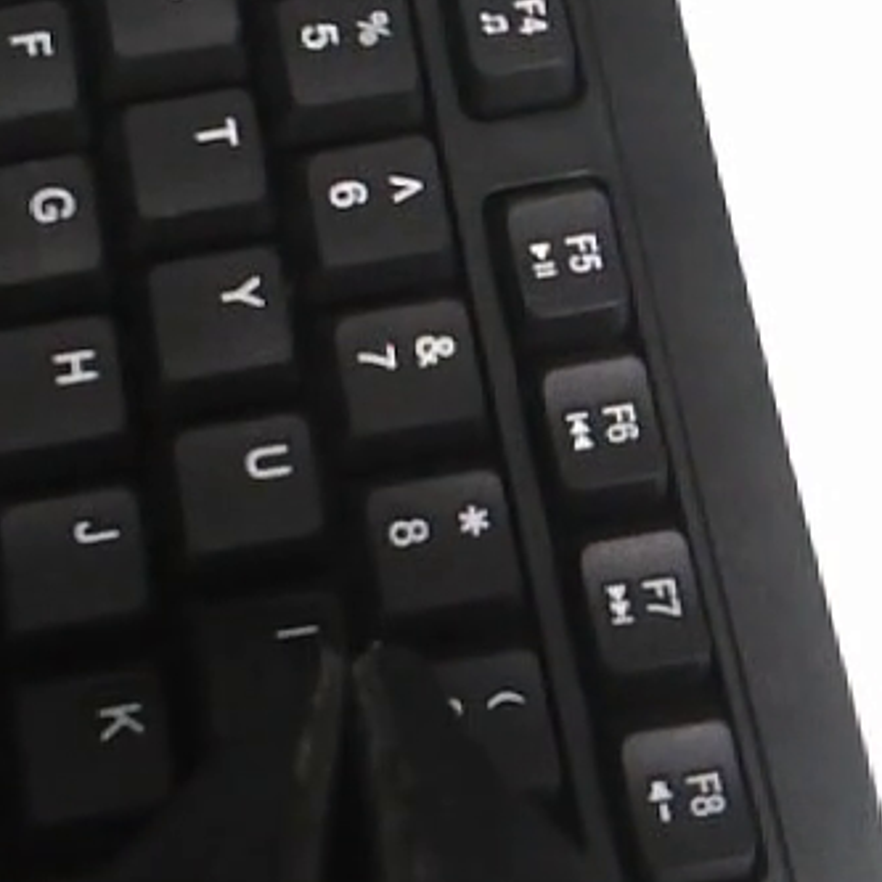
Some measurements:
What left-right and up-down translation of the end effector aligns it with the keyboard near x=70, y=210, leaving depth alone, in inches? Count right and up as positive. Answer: (-1.2, 1.9)
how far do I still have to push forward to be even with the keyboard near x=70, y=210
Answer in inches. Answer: 1.7
